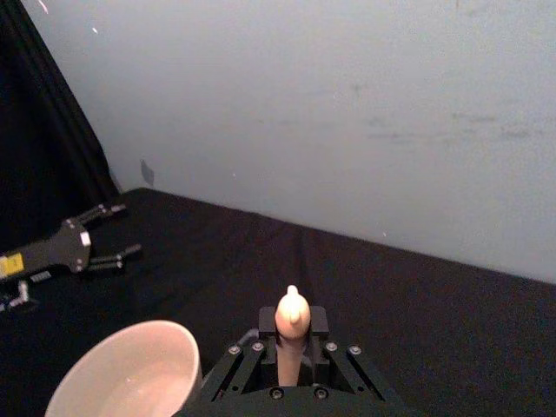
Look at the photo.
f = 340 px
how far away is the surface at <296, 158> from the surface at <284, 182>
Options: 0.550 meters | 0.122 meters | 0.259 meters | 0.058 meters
0.058 meters
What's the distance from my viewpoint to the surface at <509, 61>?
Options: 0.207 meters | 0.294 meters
0.294 meters
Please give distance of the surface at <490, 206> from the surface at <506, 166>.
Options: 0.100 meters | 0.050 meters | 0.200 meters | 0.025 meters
0.050 meters
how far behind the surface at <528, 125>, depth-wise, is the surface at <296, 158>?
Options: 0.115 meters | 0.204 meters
0.204 meters
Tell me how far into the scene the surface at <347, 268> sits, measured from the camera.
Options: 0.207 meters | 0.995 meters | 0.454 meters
0.454 meters
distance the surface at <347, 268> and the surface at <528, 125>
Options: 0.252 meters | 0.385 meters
0.252 meters
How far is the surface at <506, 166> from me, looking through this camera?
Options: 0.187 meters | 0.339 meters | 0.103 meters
0.339 meters
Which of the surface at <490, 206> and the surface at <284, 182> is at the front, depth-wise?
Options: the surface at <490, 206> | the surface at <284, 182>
the surface at <490, 206>
